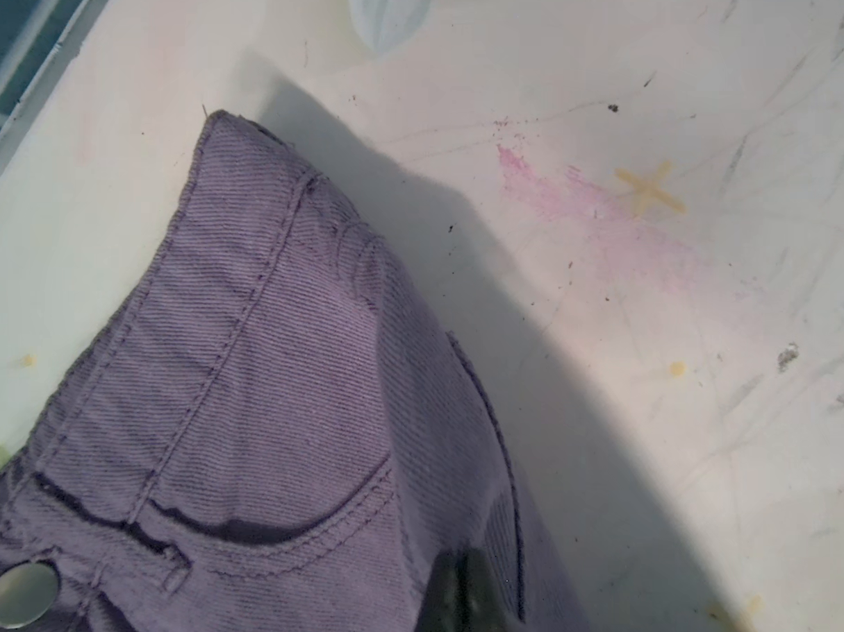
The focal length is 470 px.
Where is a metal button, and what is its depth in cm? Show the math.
Location: (21, 594)
Endpoints: (2, 574), (41, 616)
Size in the image = sqrt((41 - 2)^2 + (616 - 574)^2) = 57 px
True size ≈ 2.0 cm
Distance from the camera = focal length * true size / size in the image = 470 * 2.0 / 57 = 16.5 cm
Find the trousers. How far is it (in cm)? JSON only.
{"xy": [255, 387], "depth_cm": 15.5}
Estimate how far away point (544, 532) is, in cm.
15.4
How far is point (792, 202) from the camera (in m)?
0.144
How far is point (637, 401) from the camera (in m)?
0.151
